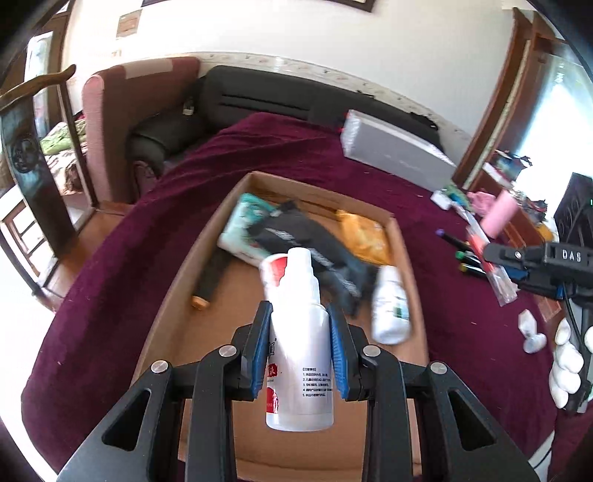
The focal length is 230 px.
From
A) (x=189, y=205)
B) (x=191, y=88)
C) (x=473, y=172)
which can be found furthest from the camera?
(x=473, y=172)

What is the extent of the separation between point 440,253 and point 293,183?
0.27 meters

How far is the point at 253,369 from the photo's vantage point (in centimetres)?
7.0

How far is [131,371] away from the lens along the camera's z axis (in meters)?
0.12

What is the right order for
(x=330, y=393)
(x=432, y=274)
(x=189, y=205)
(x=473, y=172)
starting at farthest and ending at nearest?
(x=473, y=172) → (x=432, y=274) → (x=189, y=205) → (x=330, y=393)

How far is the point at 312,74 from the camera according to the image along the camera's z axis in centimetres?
125.6

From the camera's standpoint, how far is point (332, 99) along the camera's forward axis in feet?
4.02

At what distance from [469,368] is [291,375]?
0.835ft

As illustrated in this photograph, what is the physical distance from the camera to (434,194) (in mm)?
478

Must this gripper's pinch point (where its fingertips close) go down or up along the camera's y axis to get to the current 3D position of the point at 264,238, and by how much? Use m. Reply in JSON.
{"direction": "up", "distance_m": 0.046}

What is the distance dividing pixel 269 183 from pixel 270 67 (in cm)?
155.8

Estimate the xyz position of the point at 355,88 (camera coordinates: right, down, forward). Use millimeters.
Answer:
(421, -1173, 1293)

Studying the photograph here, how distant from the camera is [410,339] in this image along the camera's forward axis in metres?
0.18

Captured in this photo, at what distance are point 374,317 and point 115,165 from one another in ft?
4.41

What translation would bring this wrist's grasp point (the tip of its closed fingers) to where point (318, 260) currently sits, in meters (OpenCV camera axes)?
(0.018, -0.027, 0.066)

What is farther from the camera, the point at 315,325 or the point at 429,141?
the point at 429,141

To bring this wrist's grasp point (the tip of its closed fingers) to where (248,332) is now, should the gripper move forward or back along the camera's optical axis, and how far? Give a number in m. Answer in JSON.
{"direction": "back", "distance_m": 0.040}

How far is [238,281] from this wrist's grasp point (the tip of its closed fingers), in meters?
0.09

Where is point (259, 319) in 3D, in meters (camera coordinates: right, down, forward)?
(-0.017, 0.031, 0.099)

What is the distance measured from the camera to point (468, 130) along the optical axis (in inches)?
52.05

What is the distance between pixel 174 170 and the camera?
283 millimetres

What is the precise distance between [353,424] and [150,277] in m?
0.21

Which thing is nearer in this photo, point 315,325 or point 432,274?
point 315,325

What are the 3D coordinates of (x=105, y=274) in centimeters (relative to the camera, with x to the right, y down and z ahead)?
(-17.8, 2.1, 15.4)

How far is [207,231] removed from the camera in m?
0.19

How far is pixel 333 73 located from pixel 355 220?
1571mm
